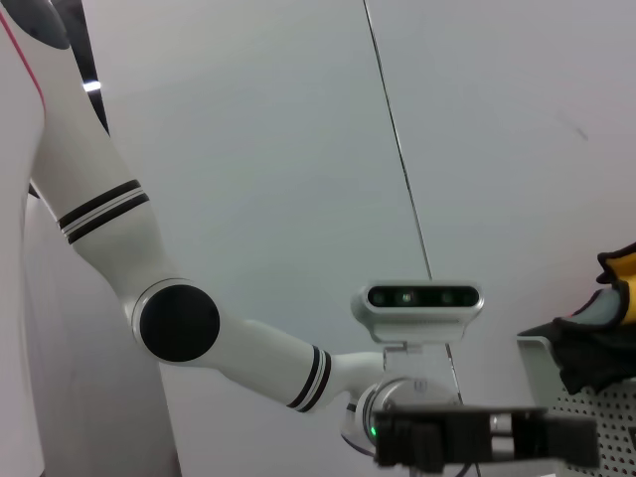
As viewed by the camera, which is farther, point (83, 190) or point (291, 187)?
point (291, 187)

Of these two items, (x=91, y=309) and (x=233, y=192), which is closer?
(x=233, y=192)

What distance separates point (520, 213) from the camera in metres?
0.784

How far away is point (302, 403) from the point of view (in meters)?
0.535

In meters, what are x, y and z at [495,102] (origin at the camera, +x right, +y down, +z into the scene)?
(0.223, -0.179, 0.790)

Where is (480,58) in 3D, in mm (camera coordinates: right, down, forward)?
(204, -238, 793)

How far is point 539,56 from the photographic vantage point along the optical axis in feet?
2.573

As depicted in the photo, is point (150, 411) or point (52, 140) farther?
point (150, 411)

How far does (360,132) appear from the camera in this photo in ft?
2.646

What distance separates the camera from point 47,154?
1.431ft

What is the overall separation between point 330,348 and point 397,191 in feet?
0.747

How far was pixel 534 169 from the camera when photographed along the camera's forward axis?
2.569ft

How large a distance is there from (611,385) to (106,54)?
29.20 inches

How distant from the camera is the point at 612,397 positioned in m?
0.553

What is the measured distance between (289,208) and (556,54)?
1.309 ft

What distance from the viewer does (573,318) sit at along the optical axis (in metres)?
0.647

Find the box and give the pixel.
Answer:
(586, 411)

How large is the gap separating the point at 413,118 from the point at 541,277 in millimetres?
265
